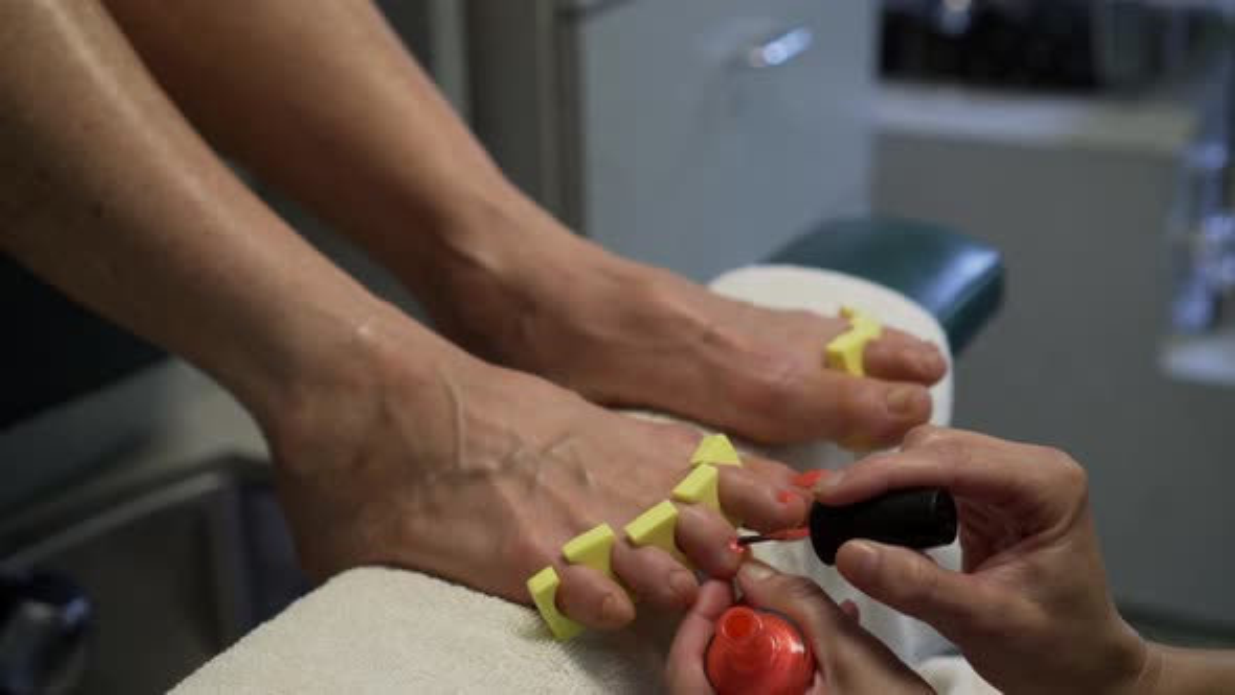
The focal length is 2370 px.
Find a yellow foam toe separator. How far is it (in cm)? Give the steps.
Pixel: (549, 603)
Edge pixels: (536, 574), (566, 639)
Span in pixels = sqrt((566 - 536)^2 + (639 - 574)^2) = 72 px
Real span: about 2.3 cm
Depth = focal length * real span / span in pixels = 2370 * 2.3 / 72 = 75.7 cm
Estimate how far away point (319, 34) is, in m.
0.990
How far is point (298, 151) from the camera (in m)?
1.004
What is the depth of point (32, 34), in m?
0.838
